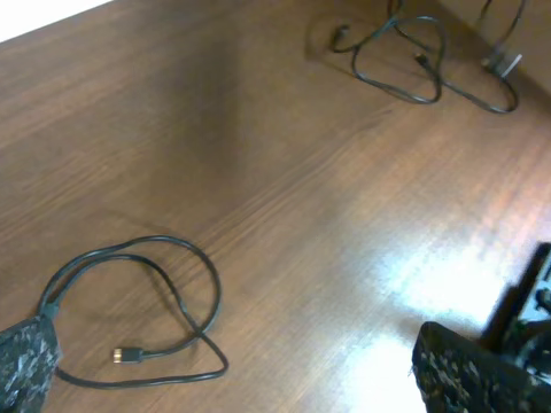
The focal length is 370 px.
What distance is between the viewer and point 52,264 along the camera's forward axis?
0.385 metres

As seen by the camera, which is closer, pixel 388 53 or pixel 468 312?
pixel 468 312

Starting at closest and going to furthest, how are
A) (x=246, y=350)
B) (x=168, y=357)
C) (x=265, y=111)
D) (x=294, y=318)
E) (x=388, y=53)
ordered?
(x=168, y=357)
(x=246, y=350)
(x=294, y=318)
(x=265, y=111)
(x=388, y=53)

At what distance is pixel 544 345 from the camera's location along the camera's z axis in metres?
0.473

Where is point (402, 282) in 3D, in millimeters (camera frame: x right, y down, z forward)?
(170, 103, 519)

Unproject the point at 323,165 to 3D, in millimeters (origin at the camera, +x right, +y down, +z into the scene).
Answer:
(69, -60, 561)

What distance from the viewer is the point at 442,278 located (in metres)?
0.543

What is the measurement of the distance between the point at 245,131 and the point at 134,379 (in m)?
0.350

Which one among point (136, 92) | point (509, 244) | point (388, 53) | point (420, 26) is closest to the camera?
point (136, 92)

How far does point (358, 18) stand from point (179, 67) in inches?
15.51

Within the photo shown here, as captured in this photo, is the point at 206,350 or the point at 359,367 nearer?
the point at 206,350

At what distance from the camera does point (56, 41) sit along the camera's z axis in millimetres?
504

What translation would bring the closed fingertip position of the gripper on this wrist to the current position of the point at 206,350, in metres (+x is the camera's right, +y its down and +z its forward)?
(-0.067, 0.124, 0.307)

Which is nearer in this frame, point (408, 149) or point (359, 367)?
point (359, 367)

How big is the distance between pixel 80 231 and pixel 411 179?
1.584ft

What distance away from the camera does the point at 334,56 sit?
674 mm

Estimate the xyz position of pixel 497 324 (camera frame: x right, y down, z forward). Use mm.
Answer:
(306, 163, 540)

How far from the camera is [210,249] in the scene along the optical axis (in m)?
0.451

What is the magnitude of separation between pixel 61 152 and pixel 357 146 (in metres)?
0.426

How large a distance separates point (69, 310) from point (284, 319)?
239 millimetres

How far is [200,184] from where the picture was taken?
1.587 ft

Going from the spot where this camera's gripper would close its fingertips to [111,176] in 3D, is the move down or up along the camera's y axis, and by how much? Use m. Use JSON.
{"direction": "up", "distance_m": 0.072}

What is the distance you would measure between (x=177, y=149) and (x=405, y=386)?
41.2 centimetres

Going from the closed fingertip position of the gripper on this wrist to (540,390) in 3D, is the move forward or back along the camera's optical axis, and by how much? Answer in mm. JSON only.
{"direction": "back", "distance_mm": 28}

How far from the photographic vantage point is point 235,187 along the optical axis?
49.8 centimetres

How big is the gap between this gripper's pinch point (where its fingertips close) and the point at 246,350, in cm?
34.6

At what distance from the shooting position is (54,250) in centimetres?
39.2
